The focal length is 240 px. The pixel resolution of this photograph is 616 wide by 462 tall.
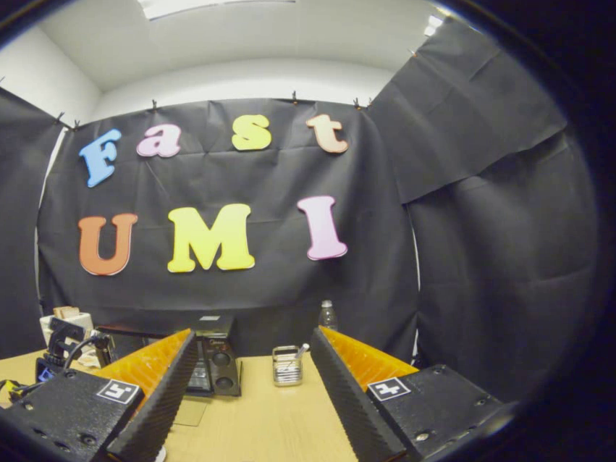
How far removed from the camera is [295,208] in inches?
38.80

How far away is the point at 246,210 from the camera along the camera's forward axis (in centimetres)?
93.3

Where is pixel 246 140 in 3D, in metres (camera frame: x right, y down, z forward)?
(-0.273, -0.503, 1.015)

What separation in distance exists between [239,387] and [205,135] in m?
1.162

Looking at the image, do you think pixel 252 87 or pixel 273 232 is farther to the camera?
pixel 252 87

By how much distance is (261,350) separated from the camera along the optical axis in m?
0.780

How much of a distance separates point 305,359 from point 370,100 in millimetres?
1653

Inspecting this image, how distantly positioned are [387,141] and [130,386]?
54.03 inches

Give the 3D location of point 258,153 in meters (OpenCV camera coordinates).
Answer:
(-0.212, -0.408, 1.007)

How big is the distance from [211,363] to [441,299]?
2.963ft

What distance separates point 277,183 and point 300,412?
3.074 feet

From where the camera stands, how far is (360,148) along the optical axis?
113.8cm

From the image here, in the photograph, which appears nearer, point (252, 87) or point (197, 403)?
point (197, 403)

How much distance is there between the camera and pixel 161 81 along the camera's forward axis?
1.191m

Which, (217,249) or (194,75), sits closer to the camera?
(217,249)

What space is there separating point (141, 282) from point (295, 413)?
774mm

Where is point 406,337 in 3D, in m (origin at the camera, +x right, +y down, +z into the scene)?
(0.509, 0.554, 0.940)

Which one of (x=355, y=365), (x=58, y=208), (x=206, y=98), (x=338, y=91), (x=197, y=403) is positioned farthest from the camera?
(x=338, y=91)

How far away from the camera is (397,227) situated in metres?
1.057

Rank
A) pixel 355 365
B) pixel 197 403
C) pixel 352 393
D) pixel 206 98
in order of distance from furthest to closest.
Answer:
pixel 206 98
pixel 197 403
pixel 355 365
pixel 352 393

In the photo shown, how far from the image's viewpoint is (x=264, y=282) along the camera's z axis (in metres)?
0.862

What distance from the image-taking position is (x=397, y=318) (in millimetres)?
950

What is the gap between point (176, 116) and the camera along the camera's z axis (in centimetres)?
93.5
